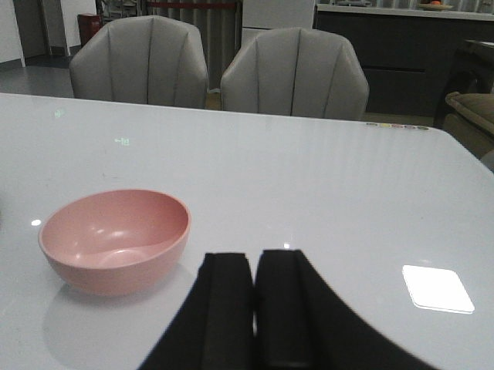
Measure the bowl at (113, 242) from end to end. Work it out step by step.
Actual size ≈ 12.1 cm
Edge pixels: (38, 242), (185, 242)
Apparent size = 185 - 38 = 147 px
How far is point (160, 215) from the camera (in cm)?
41.5
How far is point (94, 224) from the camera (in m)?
0.399
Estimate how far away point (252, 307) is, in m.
0.090
